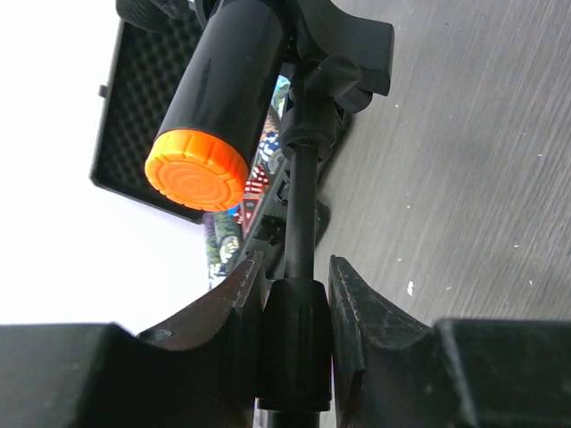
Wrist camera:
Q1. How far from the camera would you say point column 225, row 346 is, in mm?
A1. 74 mm

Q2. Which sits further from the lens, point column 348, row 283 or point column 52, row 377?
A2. point column 348, row 283

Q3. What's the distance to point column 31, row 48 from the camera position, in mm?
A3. 614 mm

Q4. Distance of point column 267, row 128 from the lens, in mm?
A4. 465 mm

